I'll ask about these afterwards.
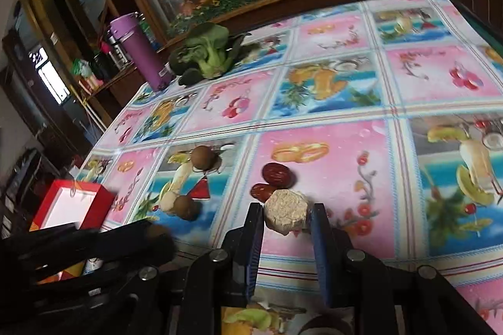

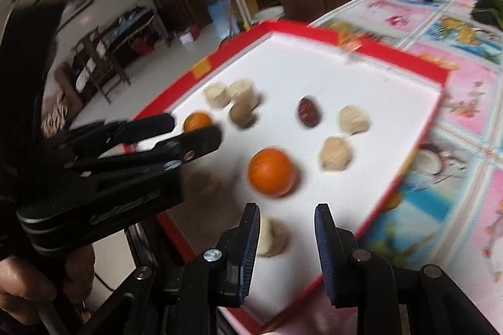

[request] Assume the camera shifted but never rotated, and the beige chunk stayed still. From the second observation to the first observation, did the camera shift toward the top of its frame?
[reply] Yes.
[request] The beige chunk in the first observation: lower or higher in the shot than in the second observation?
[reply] Lower.
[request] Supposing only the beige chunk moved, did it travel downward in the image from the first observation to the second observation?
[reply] No.
